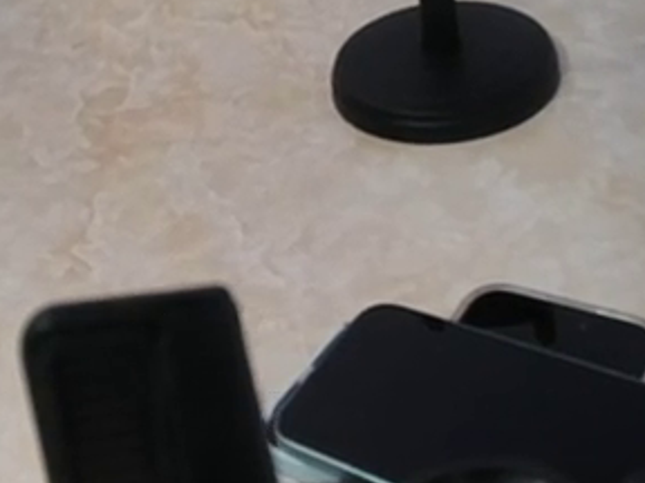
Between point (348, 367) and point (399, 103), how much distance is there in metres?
0.189

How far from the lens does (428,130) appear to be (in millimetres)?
529

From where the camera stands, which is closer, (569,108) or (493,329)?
(493,329)

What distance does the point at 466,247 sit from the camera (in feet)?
1.557

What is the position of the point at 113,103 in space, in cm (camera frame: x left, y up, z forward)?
(11.2, 7.5, 60.7)

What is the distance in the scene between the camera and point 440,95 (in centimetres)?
53.7

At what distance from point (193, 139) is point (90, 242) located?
3.36 inches

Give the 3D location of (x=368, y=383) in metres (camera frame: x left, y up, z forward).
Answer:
(-0.015, -0.047, 0.377)

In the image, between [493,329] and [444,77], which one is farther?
[444,77]

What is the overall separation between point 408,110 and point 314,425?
8.26 inches

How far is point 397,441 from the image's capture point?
356 mm

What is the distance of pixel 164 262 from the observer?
0.496m

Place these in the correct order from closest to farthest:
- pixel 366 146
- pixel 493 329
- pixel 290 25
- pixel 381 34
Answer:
pixel 493 329, pixel 366 146, pixel 381 34, pixel 290 25

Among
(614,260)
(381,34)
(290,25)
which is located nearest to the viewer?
(614,260)

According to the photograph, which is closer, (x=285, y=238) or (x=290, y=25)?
(x=285, y=238)

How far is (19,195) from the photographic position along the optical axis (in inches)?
21.80

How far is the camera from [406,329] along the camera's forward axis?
394 mm

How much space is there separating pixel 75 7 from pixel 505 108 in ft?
1.026

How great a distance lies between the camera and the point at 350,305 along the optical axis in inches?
17.98

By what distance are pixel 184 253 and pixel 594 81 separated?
0.716ft

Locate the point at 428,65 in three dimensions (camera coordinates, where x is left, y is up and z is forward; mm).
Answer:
(-52, 85, 557)

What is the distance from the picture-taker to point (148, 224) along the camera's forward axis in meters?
0.518

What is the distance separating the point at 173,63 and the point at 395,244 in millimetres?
215
